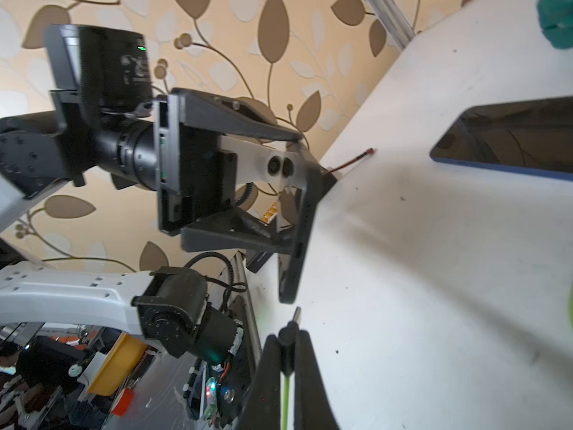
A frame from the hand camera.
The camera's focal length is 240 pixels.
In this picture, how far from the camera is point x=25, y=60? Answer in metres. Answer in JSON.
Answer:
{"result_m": 0.484}
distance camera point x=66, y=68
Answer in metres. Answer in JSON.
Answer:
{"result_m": 0.179}
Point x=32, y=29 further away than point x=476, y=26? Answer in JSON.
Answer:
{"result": true}
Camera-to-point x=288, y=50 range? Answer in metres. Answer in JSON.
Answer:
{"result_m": 0.610}
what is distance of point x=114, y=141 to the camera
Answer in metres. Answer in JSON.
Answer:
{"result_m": 0.199}
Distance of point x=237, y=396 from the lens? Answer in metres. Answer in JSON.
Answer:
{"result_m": 0.289}
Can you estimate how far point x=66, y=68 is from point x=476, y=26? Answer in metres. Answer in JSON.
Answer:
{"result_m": 0.537}
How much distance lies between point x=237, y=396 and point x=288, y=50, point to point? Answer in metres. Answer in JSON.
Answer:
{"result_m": 0.678}
